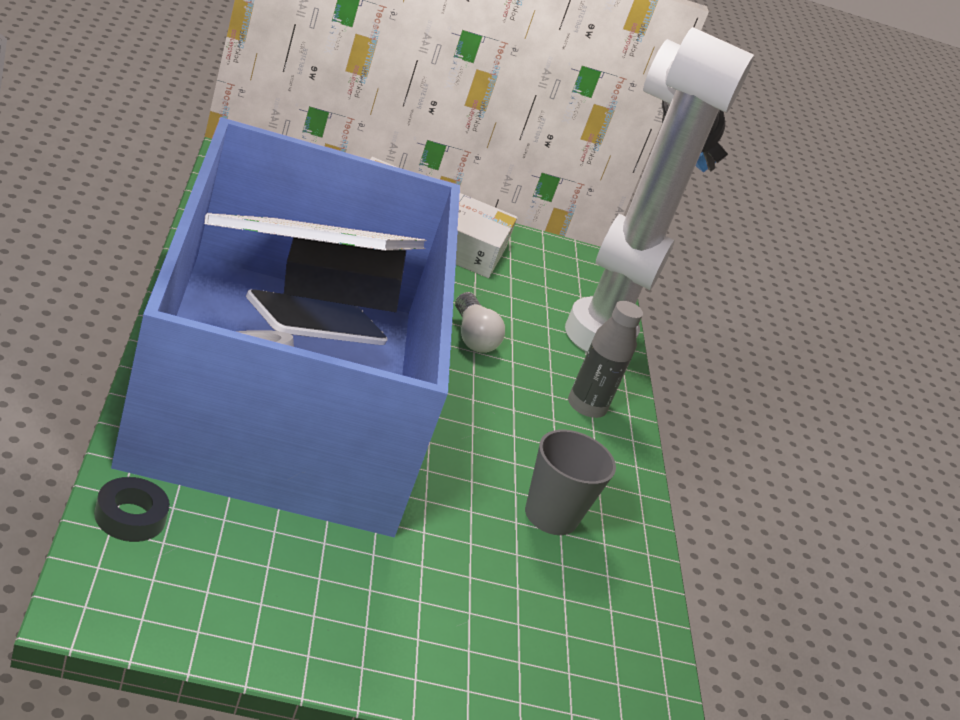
Does the spot at pixel (779, 186) lie farther from the camera than the block seen at (344, 273)?
A. No B. Yes
B

Does the phone seen at (316, 318) lie farther from the camera than the spot at pixel (141, 336)?
A. No B. Yes
B

Does the cup seen at (563, 493) lie farther from the camera than the bulb seen at (479, 324)?
A. Yes B. No
B

Does the spot at pixel (737, 303) lie farther from the camera than the spot at pixel (391, 226)?
A. Yes B. No
A

Depth reading at the spot at pixel (436, 278)?
A. 0.46 metres B. 0.81 metres C. 1.43 metres D. 0.26 metres
C

Distance from the block seen at (344, 273) to the phone seen at (316, 318)?
0.05 metres

Report the depth value at the spot at pixel (385, 312).
A. 1.59 metres B. 3.21 metres C. 6.49 metres D. 0.79 metres
A

How far is the spot at pixel (474, 262) from where the picture was taken?
A. 0.92 metres B. 3.21 metres C. 5.98 metres D. 1.72 metres
D

